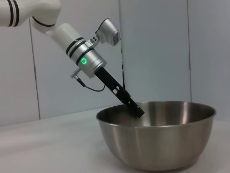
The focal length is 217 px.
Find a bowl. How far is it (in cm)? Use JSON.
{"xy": [158, 144], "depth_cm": 31.8}
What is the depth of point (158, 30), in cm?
81.7
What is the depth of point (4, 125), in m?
0.78
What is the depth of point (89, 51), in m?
0.48
